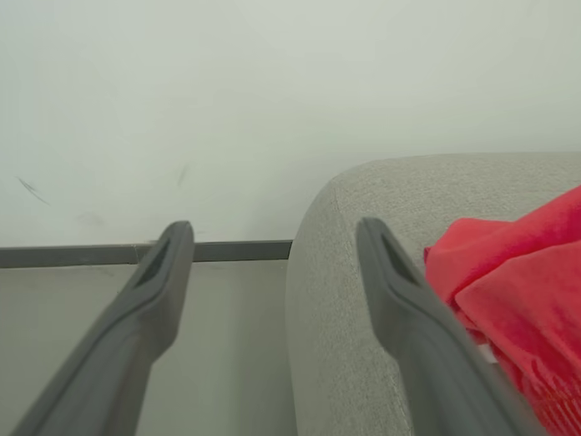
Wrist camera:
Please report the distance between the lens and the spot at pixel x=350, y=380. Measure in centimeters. The camera is 28.5 cm from the spot at pixel x=350, y=380.
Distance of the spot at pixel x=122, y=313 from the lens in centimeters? Around 7.7 cm.
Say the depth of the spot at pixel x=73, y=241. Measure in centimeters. Its depth is about 77.0 cm.
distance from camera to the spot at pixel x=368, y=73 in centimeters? Roughly 64.9 cm.
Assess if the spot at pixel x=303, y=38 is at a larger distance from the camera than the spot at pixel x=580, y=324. yep
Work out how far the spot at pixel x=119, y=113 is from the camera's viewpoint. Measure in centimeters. Close to 63.7 cm.
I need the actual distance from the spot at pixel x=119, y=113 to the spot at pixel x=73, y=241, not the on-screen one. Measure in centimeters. roughly 29.3 cm
